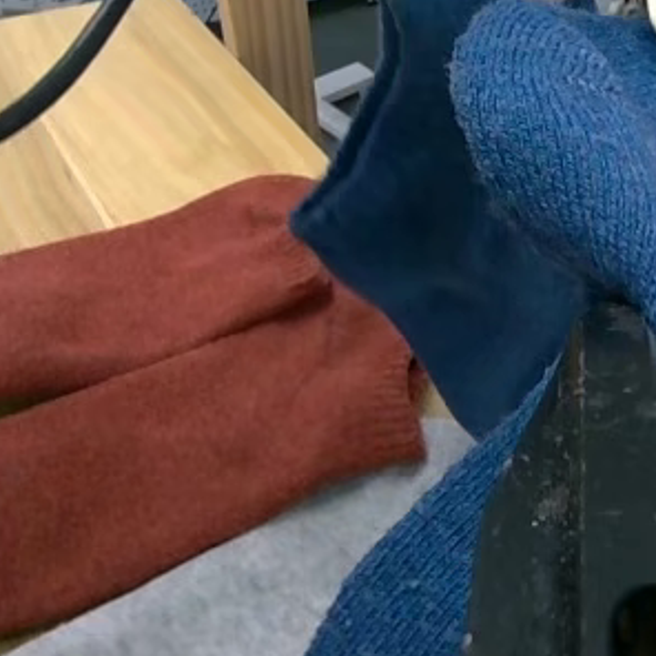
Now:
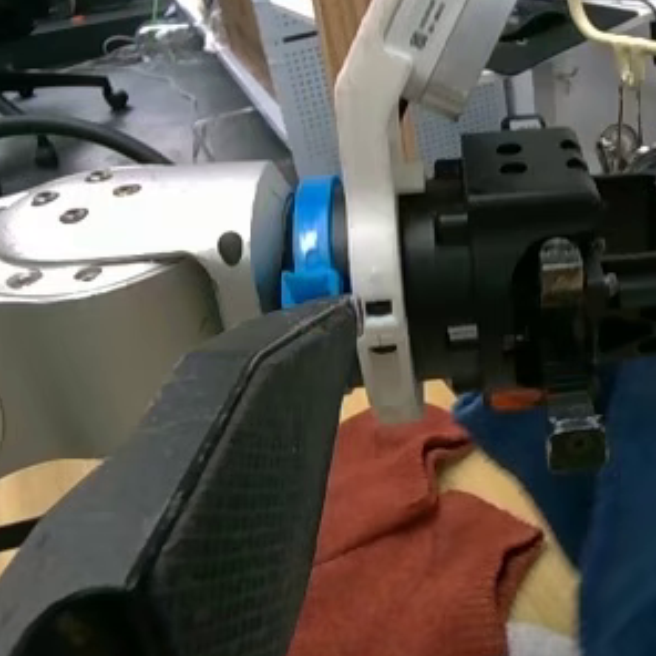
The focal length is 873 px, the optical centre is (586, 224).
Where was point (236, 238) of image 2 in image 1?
out of view
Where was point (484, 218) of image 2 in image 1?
out of view
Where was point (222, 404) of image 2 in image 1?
on the gripper
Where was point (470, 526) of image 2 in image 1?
[372, 311]
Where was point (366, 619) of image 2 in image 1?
[245, 414]
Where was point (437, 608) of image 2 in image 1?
[336, 400]
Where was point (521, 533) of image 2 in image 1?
hidden
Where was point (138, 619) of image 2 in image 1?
on the gripper
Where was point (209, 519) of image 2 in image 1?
on the gripper
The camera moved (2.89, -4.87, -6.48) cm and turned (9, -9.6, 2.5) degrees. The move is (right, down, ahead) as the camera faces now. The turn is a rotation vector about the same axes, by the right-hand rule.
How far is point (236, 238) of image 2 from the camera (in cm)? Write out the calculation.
In image 1: out of view, so can't triangulate
Estimated depth ≈ 17.7 cm
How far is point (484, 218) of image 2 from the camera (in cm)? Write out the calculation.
In image 1: out of view, so can't triangulate
Estimated depth ≈ 17.7 cm
